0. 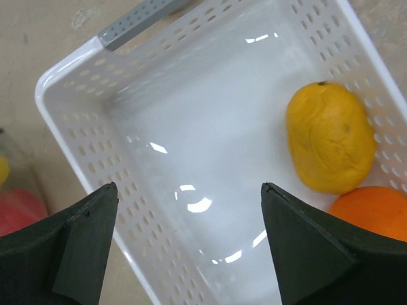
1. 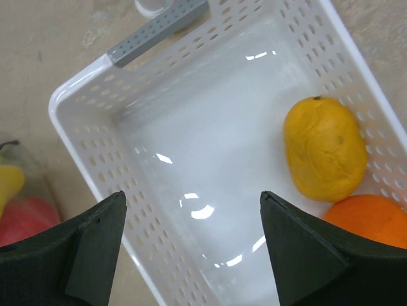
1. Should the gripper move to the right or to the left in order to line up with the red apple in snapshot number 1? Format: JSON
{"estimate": "left"}
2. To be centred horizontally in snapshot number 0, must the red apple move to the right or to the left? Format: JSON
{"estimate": "right"}
